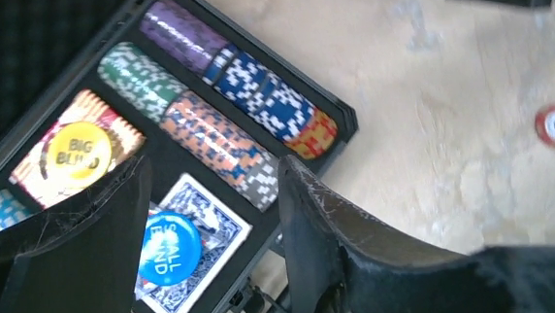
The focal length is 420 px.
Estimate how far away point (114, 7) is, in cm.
36.6
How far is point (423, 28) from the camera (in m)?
0.398
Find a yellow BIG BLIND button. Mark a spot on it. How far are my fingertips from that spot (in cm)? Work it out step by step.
Where the fingertips would meet: pixel (213, 165), depth ≈ 14.8 cm
Yellow BIG BLIND button: pixel (79, 151), depth ≈ 31.0 cm
Ahead = object depth − fingertip depth = 31.0 − 14.8 = 16.2 cm
Right of the fingertips ≈ -10.9 cm
Down from the fingertips ≈ 1.7 cm
Straight-line distance = √(ahead² + right² + down²) = √(16.2² + (-10.9)² + 1.7²) = 19.6 cm
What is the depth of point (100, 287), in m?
0.091
